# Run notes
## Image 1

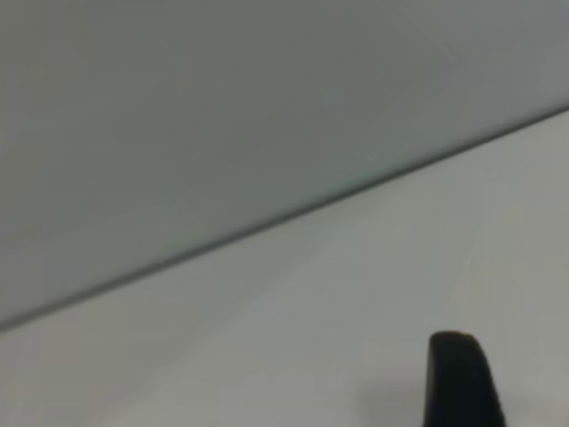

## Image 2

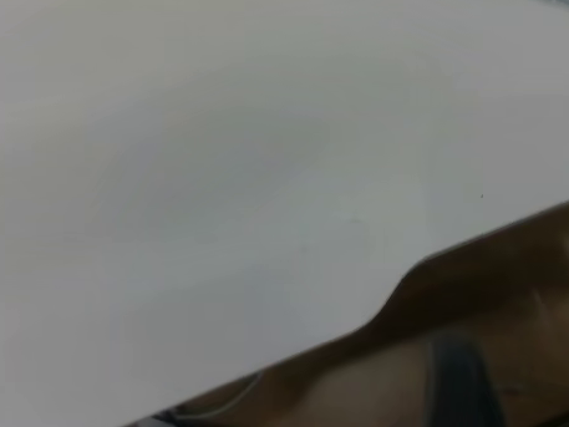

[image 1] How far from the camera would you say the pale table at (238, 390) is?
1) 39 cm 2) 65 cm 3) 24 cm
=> 2
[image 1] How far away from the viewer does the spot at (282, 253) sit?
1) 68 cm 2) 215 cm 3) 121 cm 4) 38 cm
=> 1
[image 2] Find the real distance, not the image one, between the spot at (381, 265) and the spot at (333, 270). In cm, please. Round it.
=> 3 cm.
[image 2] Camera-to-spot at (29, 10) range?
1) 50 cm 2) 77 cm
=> 1
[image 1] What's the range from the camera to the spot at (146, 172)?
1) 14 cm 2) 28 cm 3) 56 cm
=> 3
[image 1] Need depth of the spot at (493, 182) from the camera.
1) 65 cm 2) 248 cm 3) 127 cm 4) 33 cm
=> 1
